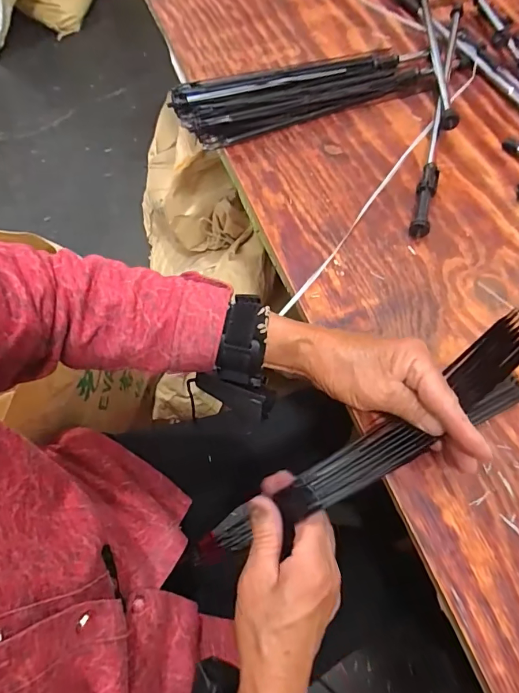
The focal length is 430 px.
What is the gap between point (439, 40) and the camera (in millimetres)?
603

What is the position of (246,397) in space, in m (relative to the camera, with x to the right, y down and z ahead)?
(-0.011, 0.045, 0.373)

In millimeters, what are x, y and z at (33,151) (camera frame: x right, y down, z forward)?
(-868, -748, 1686)

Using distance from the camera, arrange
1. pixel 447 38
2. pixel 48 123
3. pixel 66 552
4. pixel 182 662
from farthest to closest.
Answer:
pixel 48 123, pixel 447 38, pixel 182 662, pixel 66 552

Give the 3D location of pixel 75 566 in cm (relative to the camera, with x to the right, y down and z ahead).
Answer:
(-12.0, 14.4, 27.7)

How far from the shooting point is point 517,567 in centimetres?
32.2

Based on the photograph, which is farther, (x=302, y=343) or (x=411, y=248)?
(x=411, y=248)

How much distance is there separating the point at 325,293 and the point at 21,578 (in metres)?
0.330

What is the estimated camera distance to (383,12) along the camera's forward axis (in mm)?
650

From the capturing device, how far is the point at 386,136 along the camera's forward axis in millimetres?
538

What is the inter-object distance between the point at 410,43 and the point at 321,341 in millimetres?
530

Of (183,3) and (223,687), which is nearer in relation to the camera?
(223,687)

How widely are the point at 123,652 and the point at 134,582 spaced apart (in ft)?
0.290

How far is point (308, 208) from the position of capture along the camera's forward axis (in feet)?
1.568

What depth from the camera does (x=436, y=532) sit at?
0.329 meters

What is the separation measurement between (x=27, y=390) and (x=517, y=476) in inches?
19.38

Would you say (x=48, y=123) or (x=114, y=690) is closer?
(x=114, y=690)

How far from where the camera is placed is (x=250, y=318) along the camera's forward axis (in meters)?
0.342

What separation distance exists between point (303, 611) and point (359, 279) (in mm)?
297

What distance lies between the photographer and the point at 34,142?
1.801m

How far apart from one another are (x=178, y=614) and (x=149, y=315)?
30.3 cm

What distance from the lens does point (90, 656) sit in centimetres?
27.2

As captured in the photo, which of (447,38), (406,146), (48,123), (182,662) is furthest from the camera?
(48,123)
